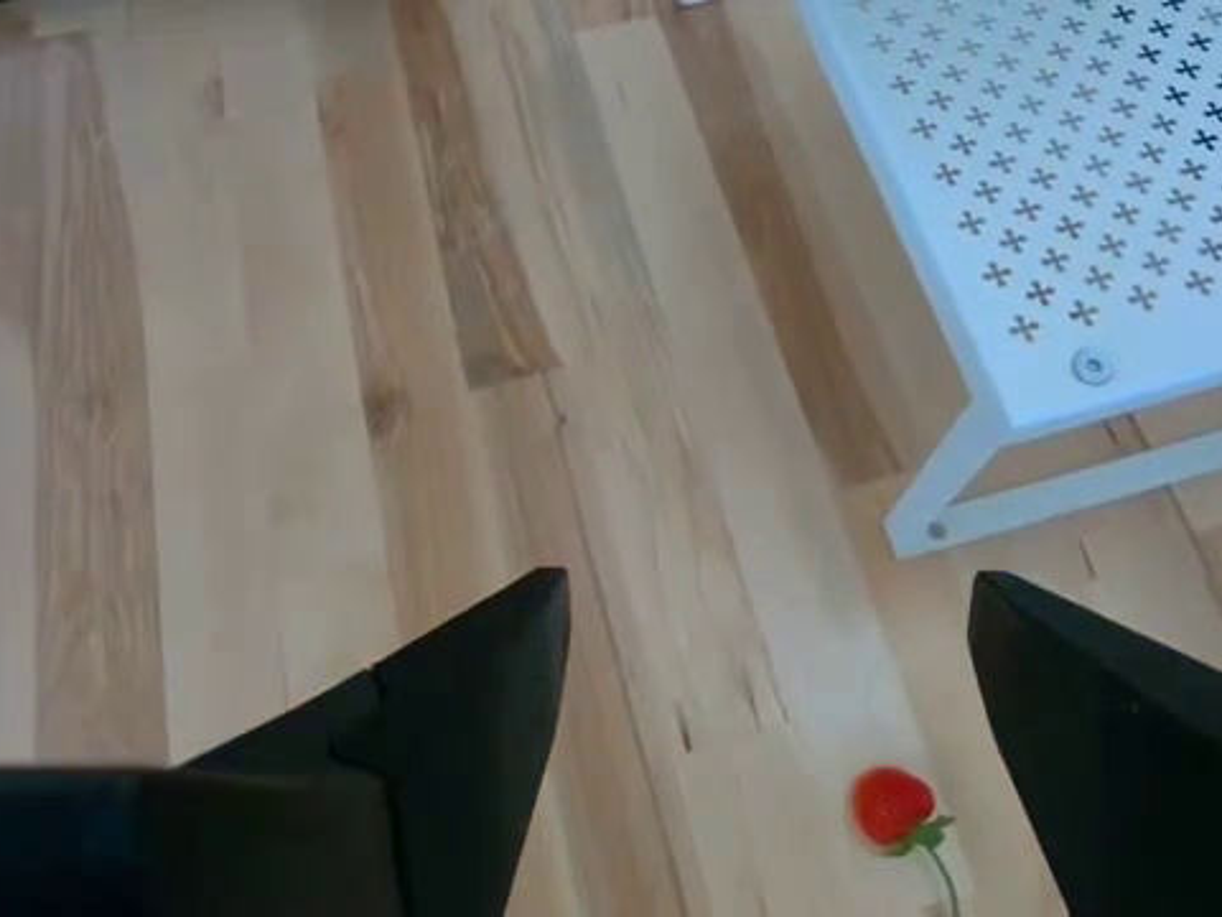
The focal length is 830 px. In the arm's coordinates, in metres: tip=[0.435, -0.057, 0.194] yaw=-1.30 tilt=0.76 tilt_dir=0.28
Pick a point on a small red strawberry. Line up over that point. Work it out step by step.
Small red strawberry: pixel (892, 798)
Where the gripper would land: (729, 732)
Error right in the picture ≈ 0.057 m
Error up in the picture ≈ -0.022 m
Picture right, in the arm's axes = (cos(yaw), sin(yaw)) = (cos(-1.30), sin(-1.30)) = (0.267, -0.964)
Picture up, in the arm's axes = (-sin(yaw), cos(yaw)) = (0.964, 0.267)
Move = error right × picture right + error up × picture up = 0.057 × (0.267, -0.964) + (-0.022) × (0.964, 0.267) = (-0.006, -0.061) m
New position = tip + move = (0.435, -0.057) + (-0.006, -0.061) = (0.429, -0.118) m
Distance to move = √((-0.006)² + (-0.061)²) = 0.061 m
Lined up before the move (within 0.02 m)? 0.061 ≥ 0.02, so no
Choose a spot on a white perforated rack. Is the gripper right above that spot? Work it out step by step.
White perforated rack: pixel (1192, 177)
Where the gripper would land: (729, 732)
Error right in the picture ≈ 0.120 m
Error up in the picture ≈ 0.129 m
Picture right, in the arm's axes = (cos(yaw), sin(yaw)) = (cos(-1.30), sin(-1.30)) = (0.267, -0.964)
Picture up, in the arm's axes = (-sin(yaw), cos(yaw)) = (0.964, 0.267)
Move = error right × picture right + error up × picture up = 0.120 × (0.267, -0.964) + 0.129 × (0.964, 0.267) = (0.156, -0.081) m
New position = tip + move = (0.435, -0.057) + (0.156, -0.081) = (0.591, -0.138) m
Distance to move = √(0.156² + (-0.081)²) = 0.176 m
Lined up (within 0.02 m)? 0.176 ≥ 0.02, so no
